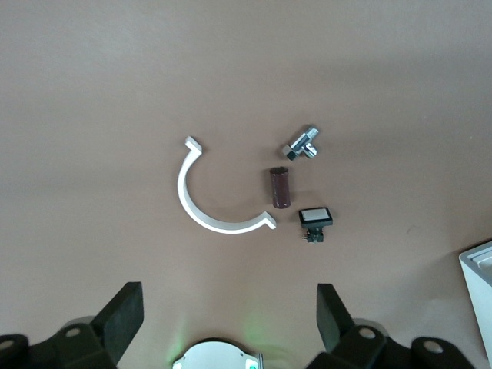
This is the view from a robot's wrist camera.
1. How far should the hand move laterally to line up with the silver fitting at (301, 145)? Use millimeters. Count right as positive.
88
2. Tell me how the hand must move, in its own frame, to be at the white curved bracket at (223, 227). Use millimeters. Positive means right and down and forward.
-32, 33, 334
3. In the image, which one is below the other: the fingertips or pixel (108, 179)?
the fingertips
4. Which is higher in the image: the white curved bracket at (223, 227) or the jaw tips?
the white curved bracket at (223, 227)
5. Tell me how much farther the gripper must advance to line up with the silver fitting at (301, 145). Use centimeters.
28.6
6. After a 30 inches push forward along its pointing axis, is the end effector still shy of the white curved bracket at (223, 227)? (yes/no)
no
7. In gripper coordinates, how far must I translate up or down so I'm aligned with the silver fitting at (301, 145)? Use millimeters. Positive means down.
-100
